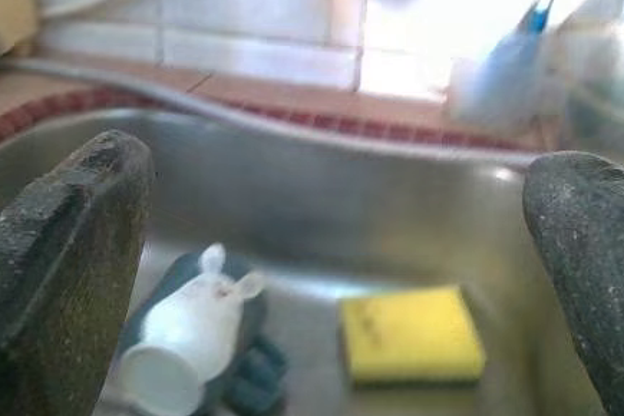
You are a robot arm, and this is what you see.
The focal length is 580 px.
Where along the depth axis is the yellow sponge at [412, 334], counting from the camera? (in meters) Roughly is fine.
0.42 meters

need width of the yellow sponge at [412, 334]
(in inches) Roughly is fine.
4 inches

